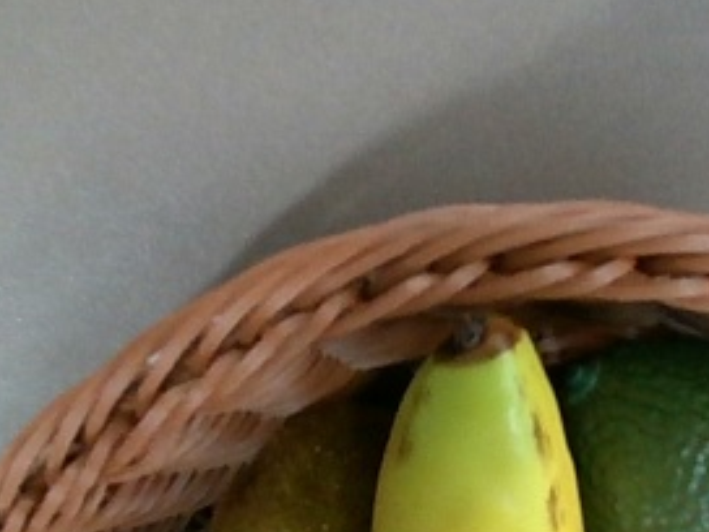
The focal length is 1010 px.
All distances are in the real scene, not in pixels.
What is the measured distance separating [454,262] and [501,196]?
0.067 m

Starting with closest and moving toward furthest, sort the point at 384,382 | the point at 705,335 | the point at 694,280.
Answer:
1. the point at 694,280
2. the point at 705,335
3. the point at 384,382

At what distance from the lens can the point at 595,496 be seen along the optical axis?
0.565 ft

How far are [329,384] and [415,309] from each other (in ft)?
0.169

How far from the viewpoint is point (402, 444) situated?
162 millimetres

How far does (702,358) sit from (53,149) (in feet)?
0.486

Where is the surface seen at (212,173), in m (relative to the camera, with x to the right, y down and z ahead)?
(-0.031, -0.020, 0.232)

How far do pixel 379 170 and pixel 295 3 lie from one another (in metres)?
0.039

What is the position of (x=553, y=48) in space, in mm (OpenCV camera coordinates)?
(43, -46, 216)

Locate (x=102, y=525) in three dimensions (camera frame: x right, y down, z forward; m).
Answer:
(-0.051, 0.053, 0.210)

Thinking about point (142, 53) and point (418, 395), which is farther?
point (142, 53)

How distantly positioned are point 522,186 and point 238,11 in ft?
0.233

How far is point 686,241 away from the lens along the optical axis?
15.3 cm

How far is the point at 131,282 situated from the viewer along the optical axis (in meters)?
0.241

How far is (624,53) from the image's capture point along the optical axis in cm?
21.4

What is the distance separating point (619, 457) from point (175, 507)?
10.7cm

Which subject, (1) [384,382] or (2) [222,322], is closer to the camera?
(2) [222,322]

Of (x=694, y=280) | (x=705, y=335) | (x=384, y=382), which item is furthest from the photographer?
(x=384, y=382)

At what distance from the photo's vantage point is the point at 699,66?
21.2 centimetres

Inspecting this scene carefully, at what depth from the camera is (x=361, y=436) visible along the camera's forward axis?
19.9 centimetres

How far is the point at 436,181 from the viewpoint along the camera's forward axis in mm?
226

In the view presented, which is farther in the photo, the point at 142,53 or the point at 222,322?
the point at 142,53

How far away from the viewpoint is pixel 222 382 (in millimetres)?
173
